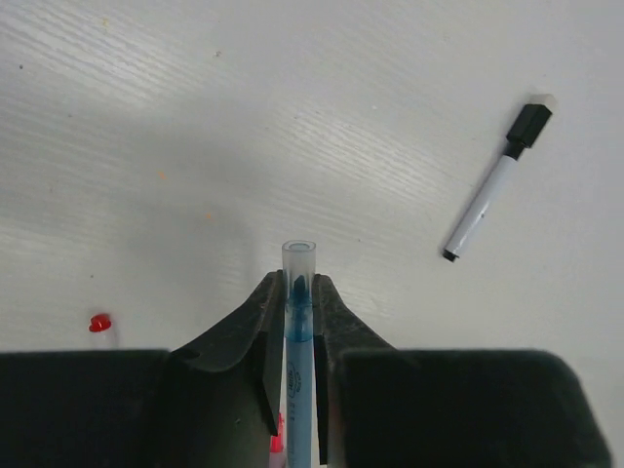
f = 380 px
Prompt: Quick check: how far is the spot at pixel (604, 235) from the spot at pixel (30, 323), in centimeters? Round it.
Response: 37cm

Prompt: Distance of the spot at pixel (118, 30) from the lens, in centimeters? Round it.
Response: 16cm

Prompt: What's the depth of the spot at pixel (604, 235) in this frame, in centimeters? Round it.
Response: 28cm

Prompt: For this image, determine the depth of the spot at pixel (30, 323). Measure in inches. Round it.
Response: 7in

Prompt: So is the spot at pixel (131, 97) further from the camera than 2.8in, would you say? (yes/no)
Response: Yes

